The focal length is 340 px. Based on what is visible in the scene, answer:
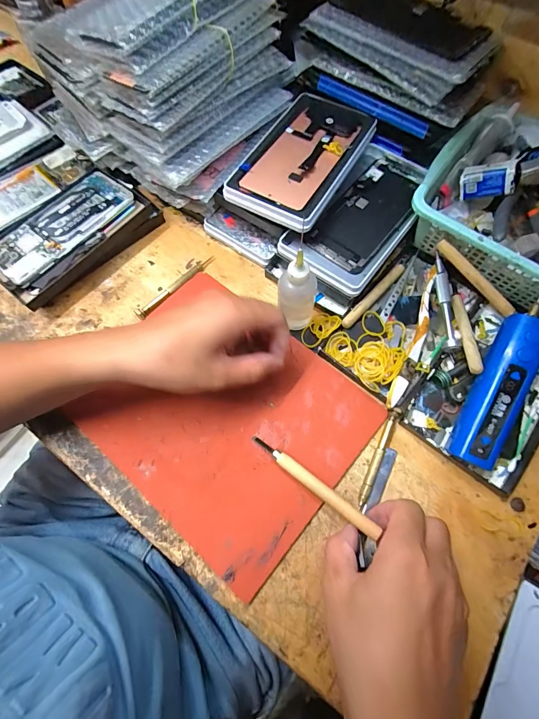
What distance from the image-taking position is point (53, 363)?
248 mm

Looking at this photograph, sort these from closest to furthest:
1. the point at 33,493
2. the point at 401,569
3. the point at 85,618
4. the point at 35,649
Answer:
the point at 401,569 → the point at 35,649 → the point at 85,618 → the point at 33,493

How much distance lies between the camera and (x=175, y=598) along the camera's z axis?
385 mm

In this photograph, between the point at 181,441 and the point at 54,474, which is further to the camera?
the point at 54,474

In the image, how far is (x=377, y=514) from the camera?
0.280 meters

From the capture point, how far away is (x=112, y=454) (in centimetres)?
31.2

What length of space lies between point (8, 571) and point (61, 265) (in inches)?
11.24

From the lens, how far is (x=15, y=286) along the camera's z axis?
1.183 feet

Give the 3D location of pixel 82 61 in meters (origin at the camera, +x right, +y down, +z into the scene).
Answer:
(-0.180, -0.288, 0.329)

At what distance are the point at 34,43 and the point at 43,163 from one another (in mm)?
124

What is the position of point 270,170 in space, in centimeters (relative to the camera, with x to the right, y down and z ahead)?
(0.1, -19.4, 35.2)

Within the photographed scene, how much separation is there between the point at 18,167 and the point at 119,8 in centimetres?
24.4

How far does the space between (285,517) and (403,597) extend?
11.1 cm

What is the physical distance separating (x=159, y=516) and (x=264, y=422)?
122 millimetres

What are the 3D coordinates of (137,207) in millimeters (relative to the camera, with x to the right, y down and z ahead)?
(-156, -179, 402)

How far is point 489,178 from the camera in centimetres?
33.3

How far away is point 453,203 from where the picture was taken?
38.2 cm

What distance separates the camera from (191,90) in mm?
323

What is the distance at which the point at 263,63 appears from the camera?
363mm

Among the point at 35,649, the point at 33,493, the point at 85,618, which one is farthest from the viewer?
the point at 33,493

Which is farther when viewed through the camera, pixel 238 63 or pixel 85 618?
pixel 238 63

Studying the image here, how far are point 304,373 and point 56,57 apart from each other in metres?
0.392

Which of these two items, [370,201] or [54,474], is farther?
[54,474]
